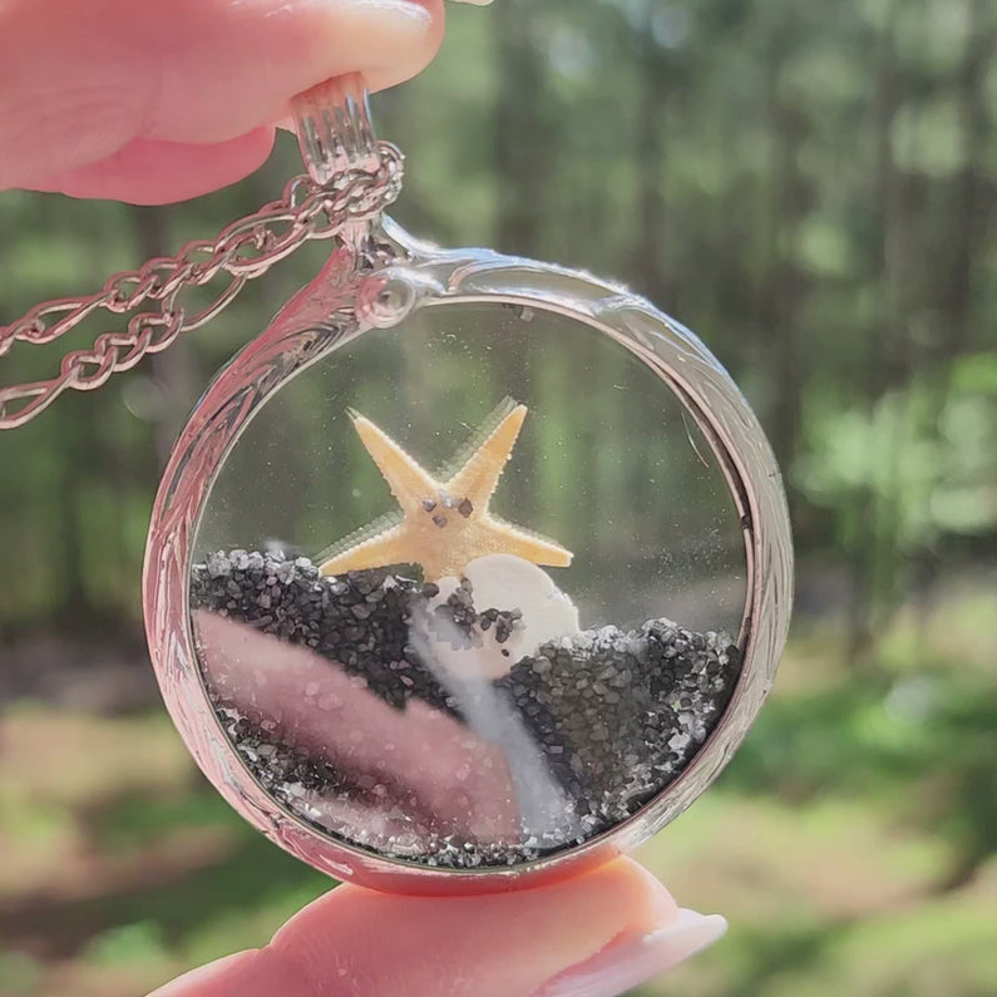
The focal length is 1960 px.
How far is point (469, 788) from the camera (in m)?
0.124
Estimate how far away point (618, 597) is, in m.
0.124
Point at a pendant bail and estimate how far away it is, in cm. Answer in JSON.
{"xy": [336, 128], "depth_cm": 12.0}
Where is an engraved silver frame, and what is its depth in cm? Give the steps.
Pixel: (379, 305)
Endpoints: (148, 611), (755, 420)
Span in the image = √((755 - 148)² + (611 - 420)²) = 636 px
Actual span ≈ 4.0 cm
Distance from the camera = focal length · actual span / span in the image = 1960 · 4.0 / 636 = 12.3 cm
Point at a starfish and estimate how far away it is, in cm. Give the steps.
Pixel: (443, 509)
Endpoints: (320, 567), (566, 549)
Span in the image = √((566 - 320)² + (567 - 549)²) = 247 px
Actual span ≈ 1.5 cm
Distance from the camera = focal length · actual span / span in the image = 1960 · 1.5 / 247 = 11.9 cm
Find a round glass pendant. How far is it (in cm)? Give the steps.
Pixel: (464, 561)
Endpoints: (358, 103), (508, 880)
Span in the image = √((508 - 358)² + (880 - 103)²) = 791 px
Actual span ≈ 5.0 cm
Distance from the camera = focal length · actual span / span in the image = 1960 · 5.0 / 791 = 12.4 cm
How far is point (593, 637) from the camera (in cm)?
12.3
